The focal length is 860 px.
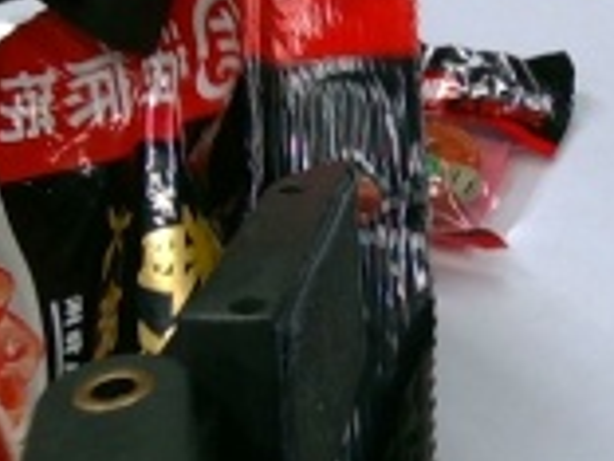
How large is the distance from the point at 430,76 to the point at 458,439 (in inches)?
8.42

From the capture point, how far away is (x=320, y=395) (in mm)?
79

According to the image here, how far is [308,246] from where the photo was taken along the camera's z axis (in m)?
0.080

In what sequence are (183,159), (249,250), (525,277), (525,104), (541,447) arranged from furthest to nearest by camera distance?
(525,104), (525,277), (541,447), (183,159), (249,250)

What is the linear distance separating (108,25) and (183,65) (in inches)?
0.72

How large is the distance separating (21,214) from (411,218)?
0.115 metres

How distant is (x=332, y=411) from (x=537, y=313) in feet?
0.826

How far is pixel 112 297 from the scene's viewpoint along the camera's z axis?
209 mm

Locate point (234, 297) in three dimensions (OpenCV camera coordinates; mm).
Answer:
(-5, 5, 73)

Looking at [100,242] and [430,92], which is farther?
[430,92]

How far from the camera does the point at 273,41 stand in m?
0.157

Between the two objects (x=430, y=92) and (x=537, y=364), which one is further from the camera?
(x=430, y=92)

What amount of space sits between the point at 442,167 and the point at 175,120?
0.181 metres

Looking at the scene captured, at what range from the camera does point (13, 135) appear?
230 mm

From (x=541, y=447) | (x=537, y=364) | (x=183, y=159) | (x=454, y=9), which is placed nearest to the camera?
(x=183, y=159)

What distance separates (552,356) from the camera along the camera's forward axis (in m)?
0.302

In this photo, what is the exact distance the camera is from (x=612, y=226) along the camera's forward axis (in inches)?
13.70

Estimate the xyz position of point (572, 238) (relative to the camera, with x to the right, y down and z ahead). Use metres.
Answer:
(0.111, 0.004, 0.346)

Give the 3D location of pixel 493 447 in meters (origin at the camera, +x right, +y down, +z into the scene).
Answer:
(0.062, 0.071, 0.279)

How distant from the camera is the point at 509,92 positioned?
415 millimetres

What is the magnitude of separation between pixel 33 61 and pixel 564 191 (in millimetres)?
231

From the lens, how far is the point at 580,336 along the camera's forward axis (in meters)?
0.307

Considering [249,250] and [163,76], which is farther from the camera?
[163,76]
